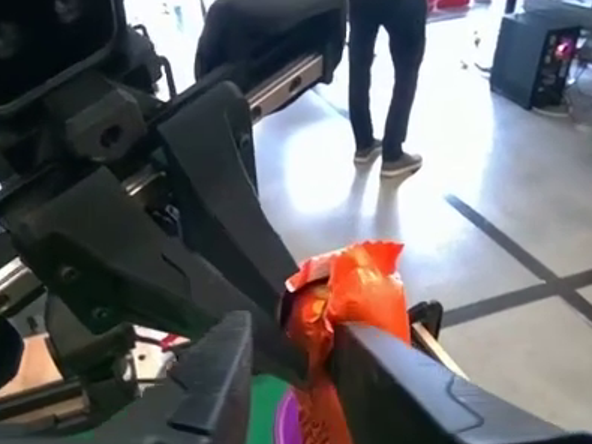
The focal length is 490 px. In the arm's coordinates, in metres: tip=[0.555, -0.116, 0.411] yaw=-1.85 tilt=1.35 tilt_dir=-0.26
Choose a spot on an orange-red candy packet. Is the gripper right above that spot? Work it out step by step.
Orange-red candy packet: at (345, 296)
Going straight down, the gripper lands at: (308, 365)
Gap right in the picture ≈ 0.009 m
Gap up in the picture ≈ 0.002 m
Picture right, in the arm's axes = (cos(yaw), sin(yaw)) = (cos(-1.85), sin(-1.85)) = (-0.276, -0.961)
Picture up, in the arm's axes = (-sin(yaw), cos(yaw)) = (0.961, -0.276)
Move = gap right × picture right + gap up × picture up = 0.009 × (-0.276, -0.961) + 0.002 × (0.961, -0.276) = (-0.001, -0.009) m
Goal = tip + move = (0.555, -0.116) + (-0.001, -0.009) = (0.554, -0.125) m
Distance to move = √((-0.001)² + (-0.009)²) = 0.009 m
Lined up (within 0.02 m)? 0.009 < 0.02, so yes
